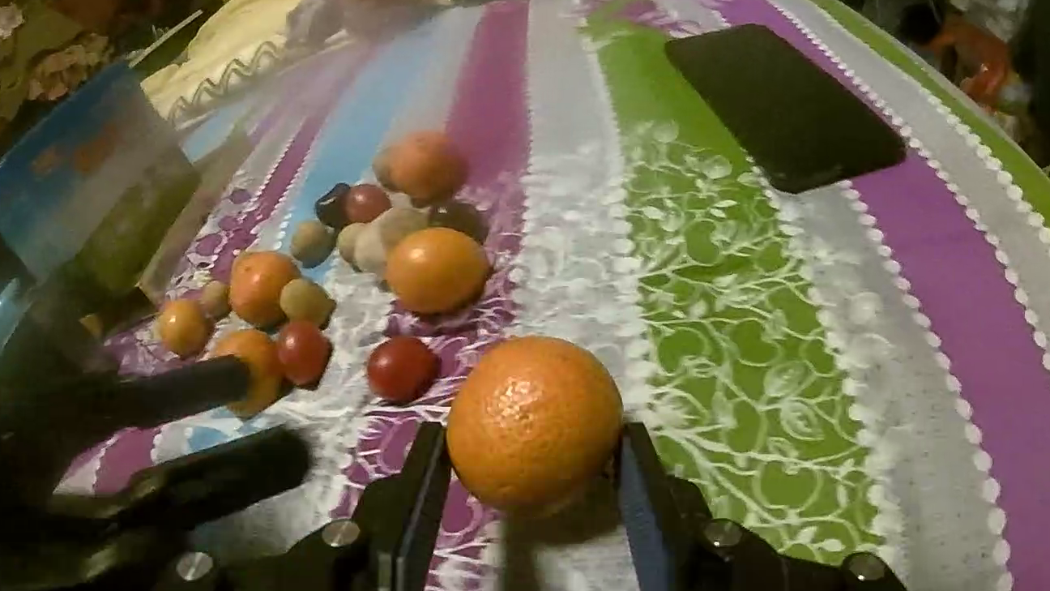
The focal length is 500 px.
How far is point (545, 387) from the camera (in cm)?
10.6
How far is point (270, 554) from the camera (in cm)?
15.3
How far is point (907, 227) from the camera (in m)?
0.15
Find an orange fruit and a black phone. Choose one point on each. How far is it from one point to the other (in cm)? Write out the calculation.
Orange fruit: at (534, 425), depth ≈ 10.2 cm
Black phone: at (800, 124), depth ≈ 19.9 cm
Difference across the image ≈ 17.4 cm
Depth difference = 19.9 - 10.2 = 9.7 cm
Straight-line distance = sqrt(difference across the image^2 + depth difference^2) = sqrt(17.4^2 + 9.7^2) = 19.9 cm
